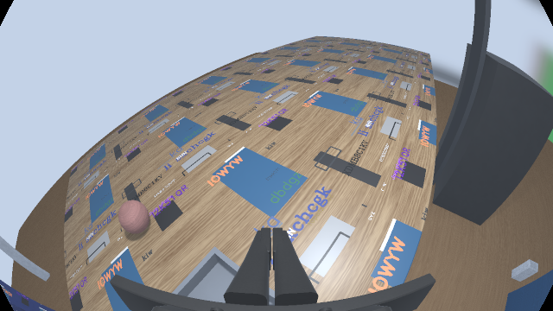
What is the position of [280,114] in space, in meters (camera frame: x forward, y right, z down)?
(0.453, 0.009, -0.099)

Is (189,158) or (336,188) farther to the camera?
(189,158)

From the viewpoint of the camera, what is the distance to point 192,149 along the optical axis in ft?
1.323

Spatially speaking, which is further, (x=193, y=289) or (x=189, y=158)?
(x=189, y=158)

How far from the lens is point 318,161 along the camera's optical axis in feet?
1.047

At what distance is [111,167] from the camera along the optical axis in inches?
16.29

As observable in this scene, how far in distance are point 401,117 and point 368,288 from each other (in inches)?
14.95

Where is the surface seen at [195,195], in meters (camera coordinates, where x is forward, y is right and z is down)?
(0.300, -0.138, 0.069)

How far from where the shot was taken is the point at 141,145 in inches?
18.31

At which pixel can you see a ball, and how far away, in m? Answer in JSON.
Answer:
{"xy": [133, 217], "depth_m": 0.221}

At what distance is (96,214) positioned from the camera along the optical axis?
284 mm

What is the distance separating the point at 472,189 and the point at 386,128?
1169mm

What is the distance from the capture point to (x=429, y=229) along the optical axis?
36.95 inches

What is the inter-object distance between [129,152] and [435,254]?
163.8 centimetres

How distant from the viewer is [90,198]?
327 mm

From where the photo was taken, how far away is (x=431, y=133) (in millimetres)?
324

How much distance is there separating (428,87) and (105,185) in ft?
3.455

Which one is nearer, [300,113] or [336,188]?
[336,188]
